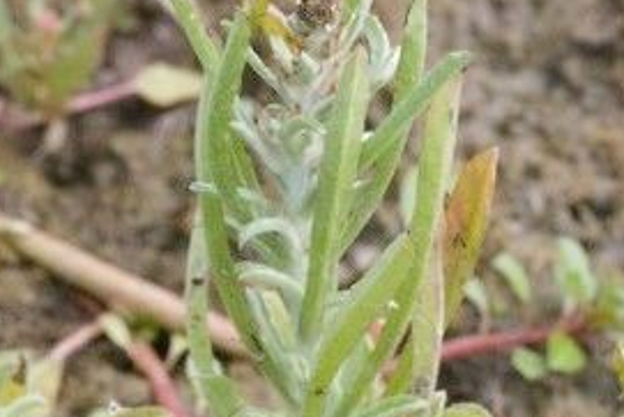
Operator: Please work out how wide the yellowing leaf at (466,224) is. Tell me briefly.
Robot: Close to 5 mm.
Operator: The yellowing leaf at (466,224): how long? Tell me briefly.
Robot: Somewhere around 21 mm.
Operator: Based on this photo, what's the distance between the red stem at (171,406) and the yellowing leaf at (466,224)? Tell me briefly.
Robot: Around 89 mm.
